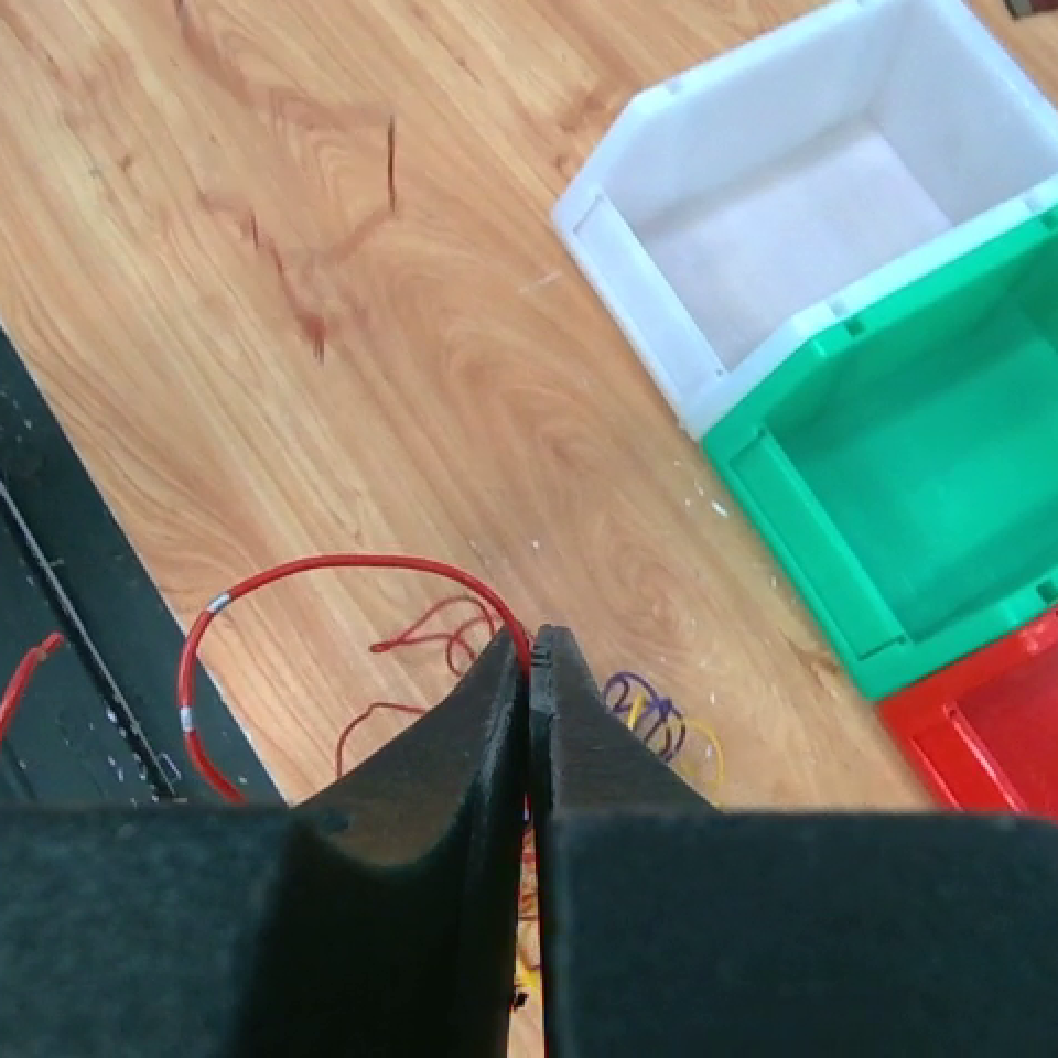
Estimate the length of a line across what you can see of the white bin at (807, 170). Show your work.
Real span ≈ 18.6 cm
Edges: (607, 305), (1003, 50)
Span in pixels = √((1003 − 607)² + (305 − 50)²) = 471 px
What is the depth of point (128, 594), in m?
0.40
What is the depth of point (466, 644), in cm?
38.5
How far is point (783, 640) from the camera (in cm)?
38.6
